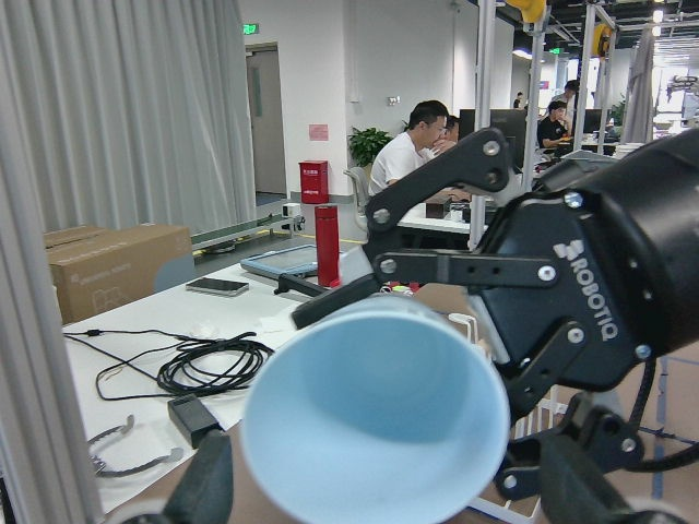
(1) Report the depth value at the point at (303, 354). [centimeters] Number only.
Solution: 18.8
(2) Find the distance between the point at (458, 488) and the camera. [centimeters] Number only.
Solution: 15.5
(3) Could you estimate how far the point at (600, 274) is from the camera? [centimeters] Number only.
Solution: 18.4
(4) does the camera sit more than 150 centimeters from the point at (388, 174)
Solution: Yep
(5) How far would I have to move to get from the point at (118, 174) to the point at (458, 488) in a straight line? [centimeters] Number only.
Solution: 394.9
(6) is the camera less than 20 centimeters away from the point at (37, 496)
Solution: Nope
